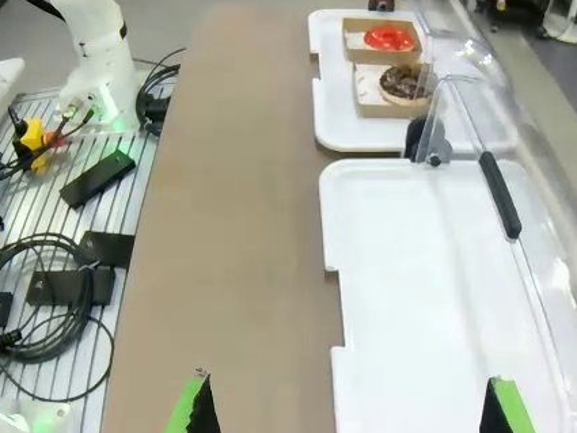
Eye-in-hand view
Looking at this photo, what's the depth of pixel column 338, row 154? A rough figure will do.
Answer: 72 centimetres
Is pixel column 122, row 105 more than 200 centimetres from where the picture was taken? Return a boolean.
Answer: False
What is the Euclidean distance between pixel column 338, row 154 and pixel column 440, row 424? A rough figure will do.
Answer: 41 centimetres
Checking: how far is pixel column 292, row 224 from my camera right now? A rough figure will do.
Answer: 63 centimetres
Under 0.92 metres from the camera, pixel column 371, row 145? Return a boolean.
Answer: True
